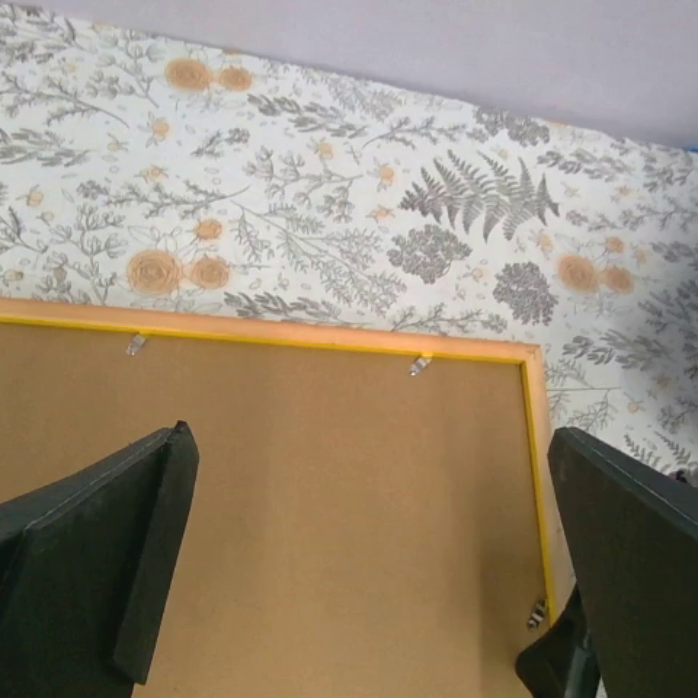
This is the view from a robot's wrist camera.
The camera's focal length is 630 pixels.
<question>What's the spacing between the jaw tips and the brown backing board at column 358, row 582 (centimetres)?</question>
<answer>approximately 28.6 centimetres</answer>
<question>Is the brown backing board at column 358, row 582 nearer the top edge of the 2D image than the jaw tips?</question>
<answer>no</answer>
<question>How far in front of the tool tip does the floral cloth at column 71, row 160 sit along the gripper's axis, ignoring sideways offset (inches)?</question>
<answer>approximately 13.7 inches</answer>
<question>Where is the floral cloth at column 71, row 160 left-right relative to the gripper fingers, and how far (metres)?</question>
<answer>left 0.240 metres</answer>
